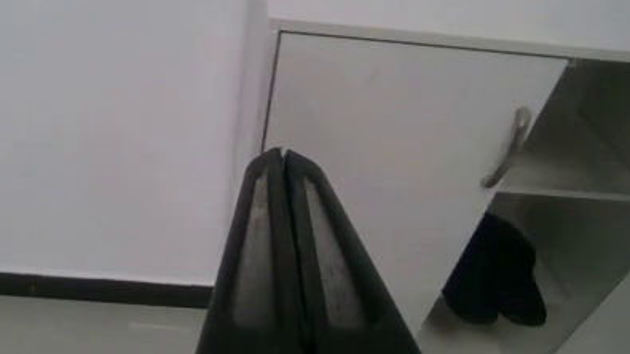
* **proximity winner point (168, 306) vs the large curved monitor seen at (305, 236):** no large curved monitor in view
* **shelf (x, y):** (576, 184)
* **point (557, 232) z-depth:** 32.6 inches
